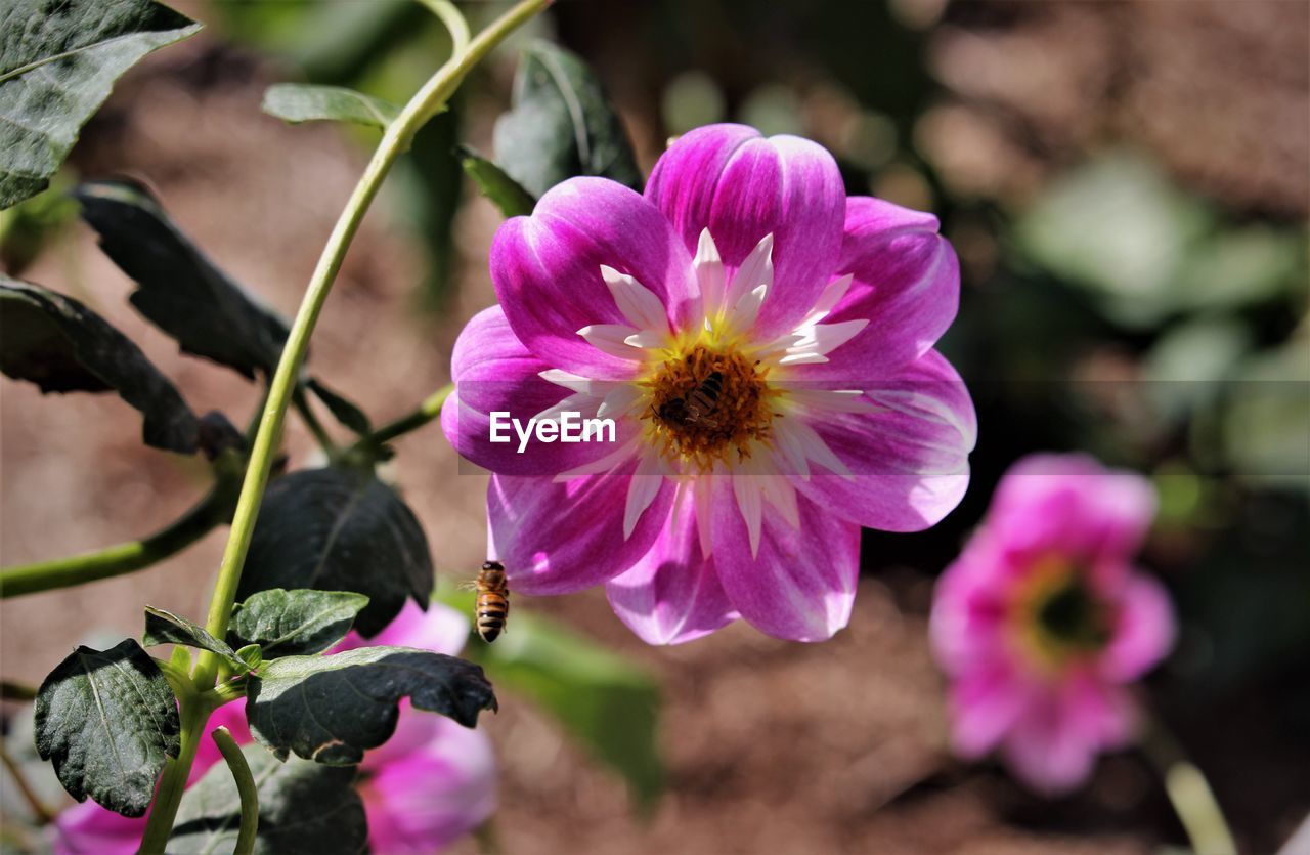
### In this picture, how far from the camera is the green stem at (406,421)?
31.4 centimeters

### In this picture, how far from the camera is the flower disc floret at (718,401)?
30.0 centimeters

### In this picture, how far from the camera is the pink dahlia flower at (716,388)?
29.8 centimeters

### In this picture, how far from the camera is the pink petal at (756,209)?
27.4 centimeters

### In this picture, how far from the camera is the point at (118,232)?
33.7 centimeters

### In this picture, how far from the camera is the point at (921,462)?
28.6 centimeters

